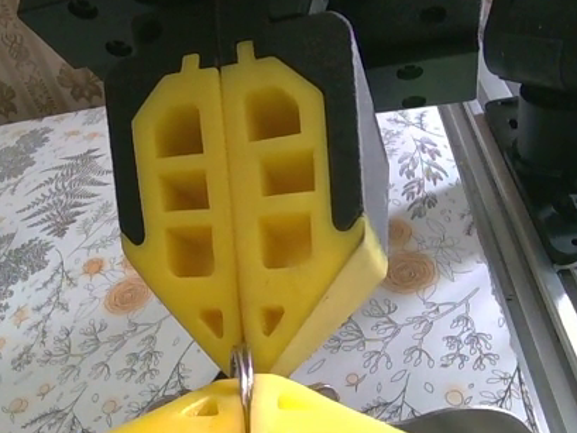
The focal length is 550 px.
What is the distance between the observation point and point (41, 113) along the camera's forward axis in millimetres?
777

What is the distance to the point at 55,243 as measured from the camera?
18.86 inches

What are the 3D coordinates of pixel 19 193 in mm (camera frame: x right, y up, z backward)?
(-288, 24, -563)

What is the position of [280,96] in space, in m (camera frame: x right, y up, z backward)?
(-0.002, 0.023, -0.105)

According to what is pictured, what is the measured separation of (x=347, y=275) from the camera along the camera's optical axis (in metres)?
0.103

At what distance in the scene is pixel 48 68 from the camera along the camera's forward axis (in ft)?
2.388

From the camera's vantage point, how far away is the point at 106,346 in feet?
1.223

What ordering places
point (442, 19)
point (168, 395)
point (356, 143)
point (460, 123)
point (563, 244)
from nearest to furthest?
point (356, 143), point (442, 19), point (168, 395), point (563, 244), point (460, 123)

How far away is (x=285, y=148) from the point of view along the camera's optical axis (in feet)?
0.334

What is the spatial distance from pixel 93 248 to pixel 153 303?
0.333 feet

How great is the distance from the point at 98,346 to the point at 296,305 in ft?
1.024

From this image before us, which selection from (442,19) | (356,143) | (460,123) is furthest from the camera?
(460,123)

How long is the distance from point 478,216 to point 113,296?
0.275 meters

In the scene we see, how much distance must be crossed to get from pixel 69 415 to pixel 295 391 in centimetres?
30.1

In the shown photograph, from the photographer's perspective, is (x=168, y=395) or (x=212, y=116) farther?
(x=168, y=395)

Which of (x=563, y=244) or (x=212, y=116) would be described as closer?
(x=212, y=116)

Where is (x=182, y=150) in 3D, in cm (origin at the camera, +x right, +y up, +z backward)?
(-2.3, 1.4, -11.6)

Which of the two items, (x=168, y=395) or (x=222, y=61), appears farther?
(x=168, y=395)

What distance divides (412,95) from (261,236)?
2.78 inches

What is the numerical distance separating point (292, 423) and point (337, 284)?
33mm

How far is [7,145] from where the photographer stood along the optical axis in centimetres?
66.7

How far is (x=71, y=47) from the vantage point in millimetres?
130

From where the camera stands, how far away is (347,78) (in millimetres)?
99
